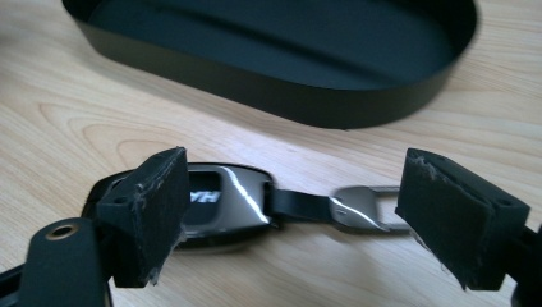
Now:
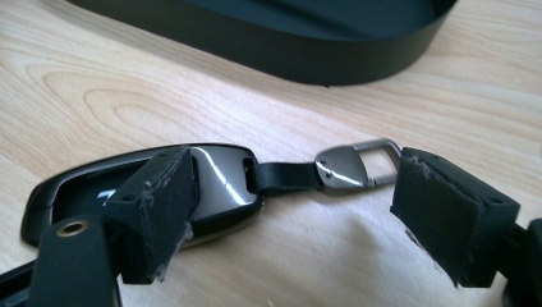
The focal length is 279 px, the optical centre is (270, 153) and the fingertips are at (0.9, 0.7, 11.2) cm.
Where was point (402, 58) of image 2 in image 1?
[419, 99]
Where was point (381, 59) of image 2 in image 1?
[398, 103]
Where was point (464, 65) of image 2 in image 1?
[486, 101]
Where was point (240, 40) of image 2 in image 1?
[259, 90]
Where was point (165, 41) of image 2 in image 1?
[190, 90]
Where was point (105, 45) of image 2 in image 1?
[136, 96]
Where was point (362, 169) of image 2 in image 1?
[377, 212]
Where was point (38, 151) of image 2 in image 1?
[78, 202]
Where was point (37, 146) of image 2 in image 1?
[77, 197]
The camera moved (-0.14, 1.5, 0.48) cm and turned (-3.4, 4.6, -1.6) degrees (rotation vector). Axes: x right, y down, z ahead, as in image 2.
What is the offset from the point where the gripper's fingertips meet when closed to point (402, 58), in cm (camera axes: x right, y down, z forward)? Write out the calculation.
Match in image 1: (419, 99)
Lens distortion: small
Without the rotation = (419, 99) rotated by (3.4, -4.6, 1.6) degrees = (395, 88)
Shift in y = 88 - 58 = 30 px
Pixels from centre = 88 - 153 = -65 px
Depth = (focal length * move down - pixels from centre * move ahead) / shift = (279 * 1.5 - (-65) * 0.48) / 30 = (418.5 - (-31.2)) / 30 = 449.7 / 30 = 15.0 cm
Right of the camera = (x - centre x) * depth / focal length = (402 - 270) * 15.0 / 279 = 7.1 cm
Down from the camera = (y - centre y) * depth / focal length = (58 - 153) * 15.0 / 279 = -5.1 cm
Offset = (right, down, depth) - fingertips = (7.1, -5.1, 15.0) - (0.9, 0.7, 11.2) = (6.2, -5.8, 3.8) cm
Between the fingers? no
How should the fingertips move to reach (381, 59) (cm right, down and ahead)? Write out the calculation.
Match in image 1: (398, 103)
Lens distortion: small
Without the rotation = (398, 103) rotated by (3.4, -4.6, 1.6) degrees = (375, 91)
Shift in y = 91 - 59 = 32 px
Pixels from centre = 91 - 153 = -62 px
Depth = (focal length * move down - pixels from centre * move ahead) / shift = (279 * 1.5 - (-62) * 0.48) / 32 = (418.5 - (-29.76)) / 32 = 448.26 / 32 = 14.0 cm
Right of the camera = (x - centre x) * depth / focal length = (381 - 270) * 14.0 / 279 = 5.6 cm
Down from the camera = (y - centre y) * depth / focal length = (59 - 153) * 14.0 / 279 = -4.7 cm
Offset = (right, down, depth) - fingertips = (5.6, -4.7, 14.0) - (0.9, 0.7, 11.2) = (4.7, -5.4, 2.8) cm
Between the fingers? no
